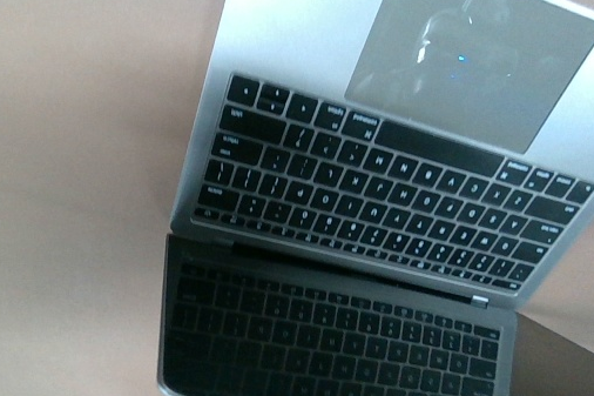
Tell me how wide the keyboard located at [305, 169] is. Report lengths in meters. 0.101 m
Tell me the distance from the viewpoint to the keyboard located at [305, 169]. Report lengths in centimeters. Roughly 30.3 cm from the viewpoint.
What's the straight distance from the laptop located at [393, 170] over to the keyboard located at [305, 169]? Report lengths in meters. I'd say 0.060 m.
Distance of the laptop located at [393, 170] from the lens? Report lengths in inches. Around 12.1 in.
